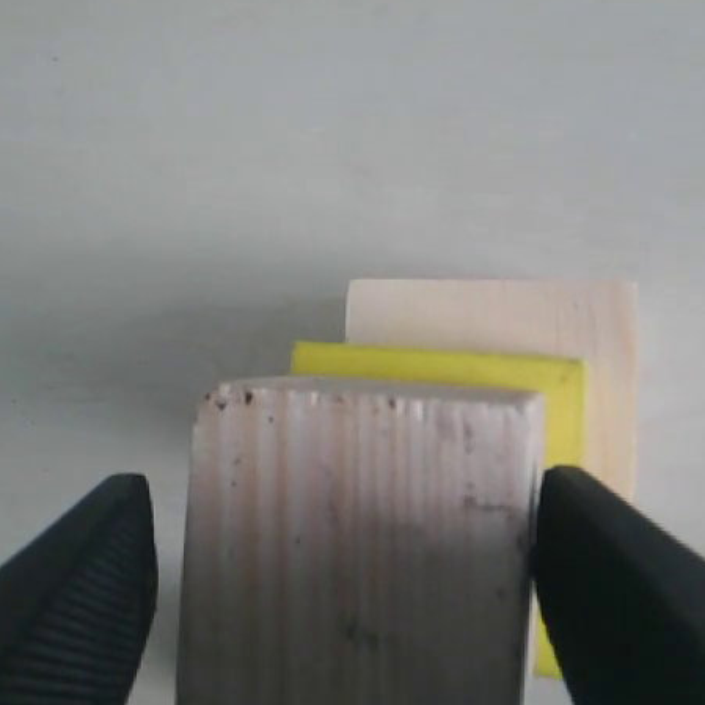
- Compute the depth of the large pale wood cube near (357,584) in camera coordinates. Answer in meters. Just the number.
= 0.102
